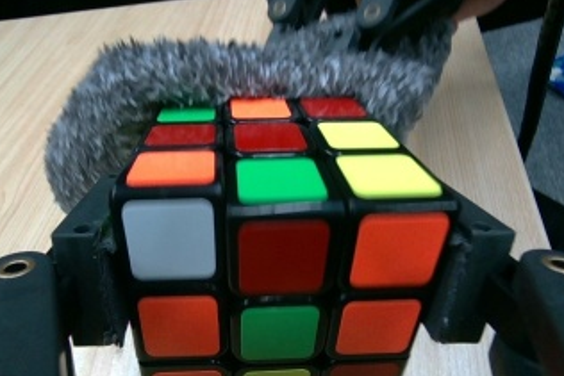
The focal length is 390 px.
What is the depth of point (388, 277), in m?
0.07
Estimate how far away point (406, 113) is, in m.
0.11
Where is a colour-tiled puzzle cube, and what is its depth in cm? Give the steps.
Location: (284, 214)
Edges: (121, 261), (443, 244)
Apparent size = √((443 - 121)² + (261 - 244)²) = 322 px
Real size ≈ 6.0 cm
Depth = focal length · real size / apparent size = 390 · 6.0 / 322 = 7.3 cm
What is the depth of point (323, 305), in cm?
7.7
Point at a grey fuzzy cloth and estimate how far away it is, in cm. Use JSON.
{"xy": [165, 72], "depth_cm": 10.4}
